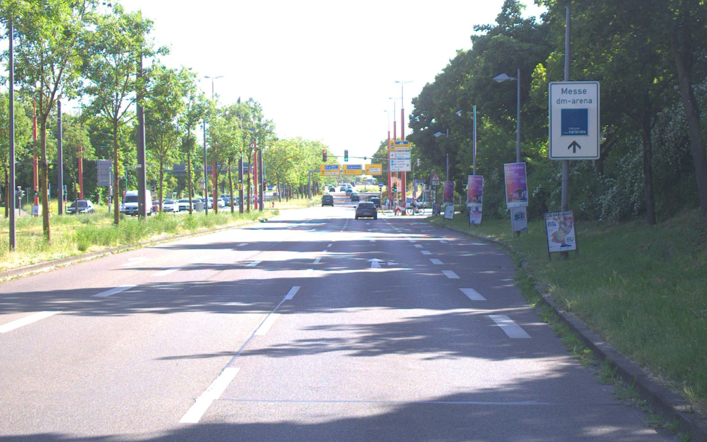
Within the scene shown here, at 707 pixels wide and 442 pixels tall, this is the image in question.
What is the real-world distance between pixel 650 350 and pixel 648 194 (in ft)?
114

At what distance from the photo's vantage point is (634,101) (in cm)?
3848

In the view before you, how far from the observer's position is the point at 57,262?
2919 centimetres

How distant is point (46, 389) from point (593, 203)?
145 ft

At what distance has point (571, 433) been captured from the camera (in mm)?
9038

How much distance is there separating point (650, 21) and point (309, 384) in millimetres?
19734

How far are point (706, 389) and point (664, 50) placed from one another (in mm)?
24088

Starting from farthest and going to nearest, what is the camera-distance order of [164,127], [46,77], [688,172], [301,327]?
[164,127]
[688,172]
[46,77]
[301,327]

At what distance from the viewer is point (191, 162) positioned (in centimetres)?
5637

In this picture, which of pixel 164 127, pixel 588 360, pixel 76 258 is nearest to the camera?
pixel 588 360

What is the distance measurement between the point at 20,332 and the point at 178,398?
17.8 ft

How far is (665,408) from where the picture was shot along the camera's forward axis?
9726 millimetres

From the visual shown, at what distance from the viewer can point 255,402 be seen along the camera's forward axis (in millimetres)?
10118

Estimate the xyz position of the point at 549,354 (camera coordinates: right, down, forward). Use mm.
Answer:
(1966, 1329, 13484)

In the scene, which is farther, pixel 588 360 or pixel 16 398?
pixel 588 360

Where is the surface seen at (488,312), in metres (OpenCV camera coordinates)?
(1.86, 1.25, 18.49)

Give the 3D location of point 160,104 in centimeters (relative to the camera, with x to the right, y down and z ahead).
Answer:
(-660, -396, 4584)

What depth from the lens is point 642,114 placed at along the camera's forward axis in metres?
39.6

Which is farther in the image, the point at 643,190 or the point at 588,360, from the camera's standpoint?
the point at 643,190

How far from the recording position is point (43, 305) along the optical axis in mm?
18744

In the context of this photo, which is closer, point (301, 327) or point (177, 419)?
point (177, 419)

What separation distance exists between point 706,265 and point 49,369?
40.8ft

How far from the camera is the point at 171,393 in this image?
10.6 meters
